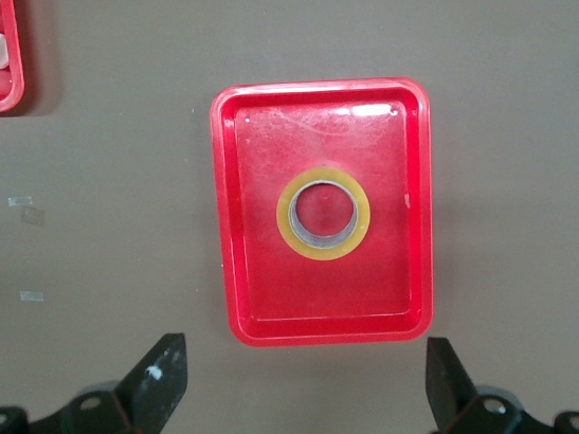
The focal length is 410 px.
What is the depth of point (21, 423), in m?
0.104
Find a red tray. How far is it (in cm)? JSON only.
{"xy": [324, 161], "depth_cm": 53.0}
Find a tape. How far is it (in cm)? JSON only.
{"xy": [321, 248], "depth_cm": 49.3}
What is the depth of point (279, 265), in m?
0.550
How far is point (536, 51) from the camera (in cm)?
51.0
